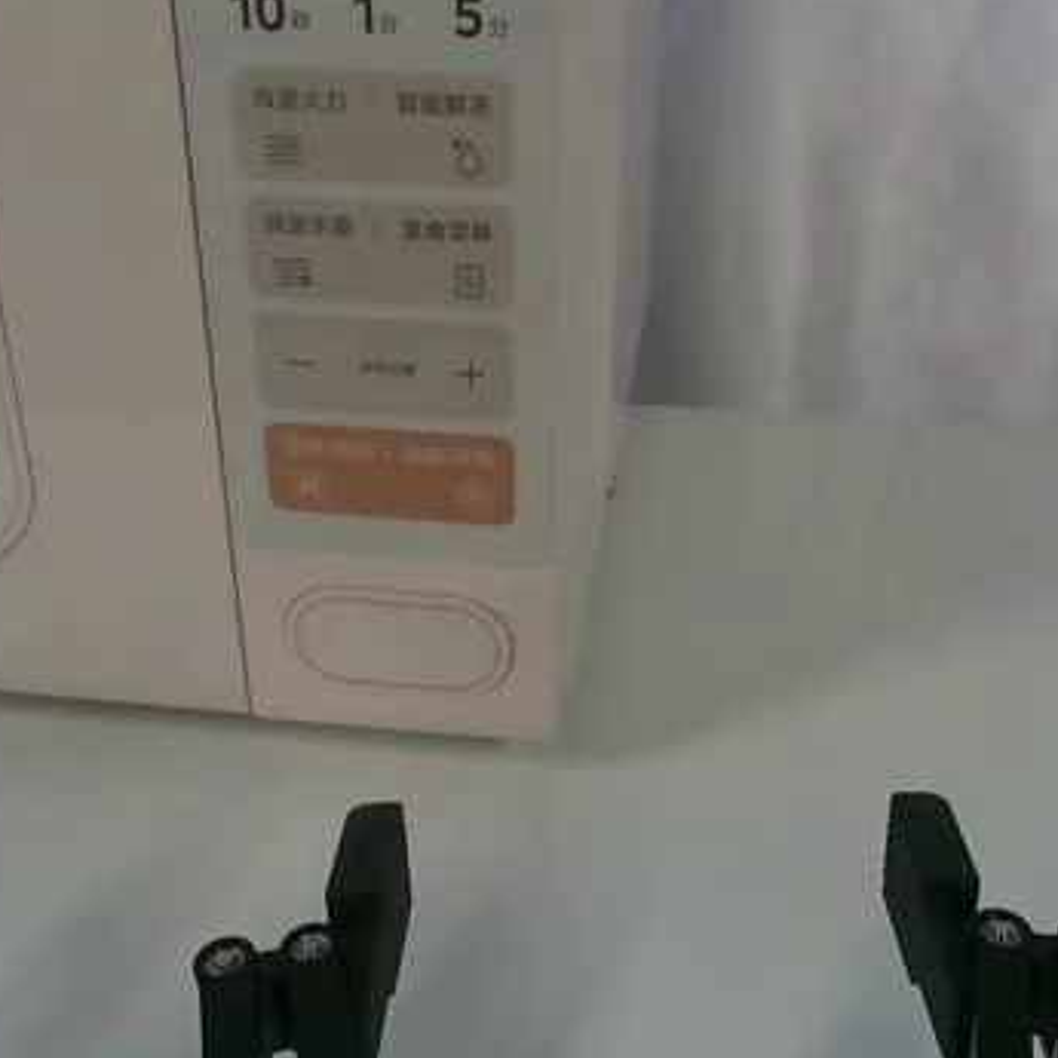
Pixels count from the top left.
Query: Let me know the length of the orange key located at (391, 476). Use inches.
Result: about 2.3 inches
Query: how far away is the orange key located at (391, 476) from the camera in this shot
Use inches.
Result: about 11.1 inches
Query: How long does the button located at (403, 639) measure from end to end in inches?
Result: about 2.3 inches
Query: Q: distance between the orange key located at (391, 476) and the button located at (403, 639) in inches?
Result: about 1.8 inches
